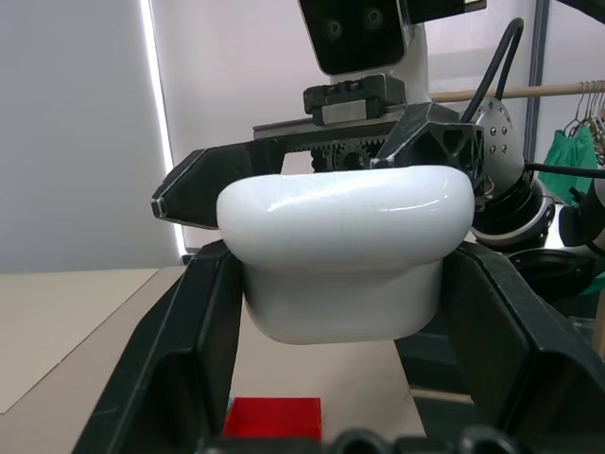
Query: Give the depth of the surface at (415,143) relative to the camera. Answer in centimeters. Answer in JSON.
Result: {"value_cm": 9.1}
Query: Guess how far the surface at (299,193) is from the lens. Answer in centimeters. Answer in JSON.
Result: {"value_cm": 7.3}
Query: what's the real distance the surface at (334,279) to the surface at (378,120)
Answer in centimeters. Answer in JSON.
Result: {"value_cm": 8.4}
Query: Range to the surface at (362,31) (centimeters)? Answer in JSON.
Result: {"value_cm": 15.2}
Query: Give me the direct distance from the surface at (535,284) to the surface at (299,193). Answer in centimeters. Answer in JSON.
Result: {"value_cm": 28.9}
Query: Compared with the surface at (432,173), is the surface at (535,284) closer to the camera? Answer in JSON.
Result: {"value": false}
